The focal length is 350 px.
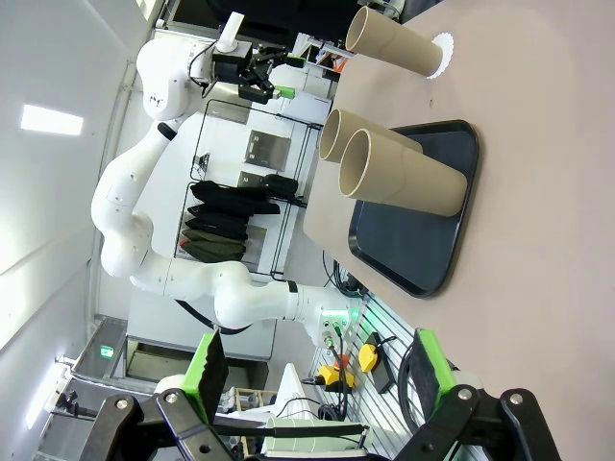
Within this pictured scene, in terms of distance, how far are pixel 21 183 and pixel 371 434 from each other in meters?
2.962

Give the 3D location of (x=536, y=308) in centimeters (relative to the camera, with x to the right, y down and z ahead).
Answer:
(23.3, 7.2, 29.7)

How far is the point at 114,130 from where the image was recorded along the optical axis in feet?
12.088

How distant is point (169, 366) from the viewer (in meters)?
4.784

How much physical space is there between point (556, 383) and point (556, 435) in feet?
0.170

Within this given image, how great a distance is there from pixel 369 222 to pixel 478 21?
0.438m

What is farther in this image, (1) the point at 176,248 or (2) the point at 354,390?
(1) the point at 176,248

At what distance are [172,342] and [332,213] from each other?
4267mm

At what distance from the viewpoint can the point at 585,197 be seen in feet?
0.847

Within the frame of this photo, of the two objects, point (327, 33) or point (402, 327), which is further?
point (327, 33)

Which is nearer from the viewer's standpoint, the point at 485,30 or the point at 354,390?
the point at 485,30

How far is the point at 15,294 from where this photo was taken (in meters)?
2.203

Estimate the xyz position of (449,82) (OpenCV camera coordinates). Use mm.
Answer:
(233, -258, 504)

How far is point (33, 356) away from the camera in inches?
102.12

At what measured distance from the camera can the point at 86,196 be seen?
11.197ft

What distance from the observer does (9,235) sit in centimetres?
203.4

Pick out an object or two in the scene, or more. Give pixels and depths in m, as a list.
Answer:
- coaster [444,41]: 0.525 m

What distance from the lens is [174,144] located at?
400.0cm
